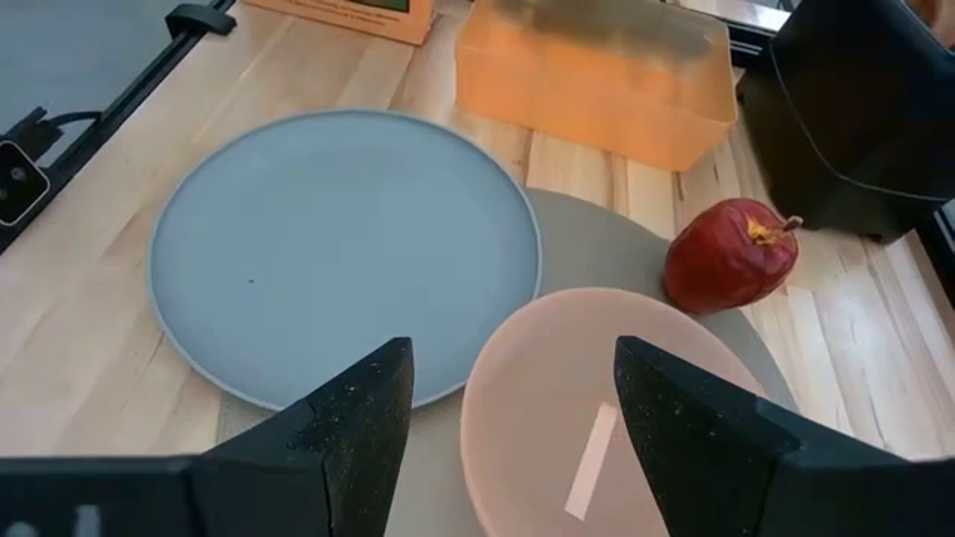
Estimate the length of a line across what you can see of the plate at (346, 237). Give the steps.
Real size ≈ 26.5 cm
Edge pixels: (149, 265), (540, 252)
Size in the image = √((540 − 149)² + (265 − 252)²) = 391 px
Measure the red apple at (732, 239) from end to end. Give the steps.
Real size ≈ 7.5 cm
Edge pixels: (732, 199), (732, 308)
Size in the image = 308 − 199 = 109 px
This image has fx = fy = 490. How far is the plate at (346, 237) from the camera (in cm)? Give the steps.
Depth = focal length × real size ÷ size in the image = 490 × 26.5 ÷ 391 = 33.2 cm
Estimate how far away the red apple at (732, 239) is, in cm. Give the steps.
Depth = focal length × real size ÷ size in the image = 490 × 7.5 ÷ 109 = 33.7 cm
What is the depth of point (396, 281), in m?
0.338
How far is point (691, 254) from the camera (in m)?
0.339
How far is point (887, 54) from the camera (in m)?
0.369
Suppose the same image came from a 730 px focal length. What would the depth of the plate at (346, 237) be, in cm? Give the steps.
Depth = focal length × real size ÷ size in the image = 730 × 26.5 ÷ 391 = 49.5 cm
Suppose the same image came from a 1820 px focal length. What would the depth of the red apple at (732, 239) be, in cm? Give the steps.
Depth = focal length × real size ÷ size in the image = 1820 × 7.5 ÷ 109 = 125.2 cm
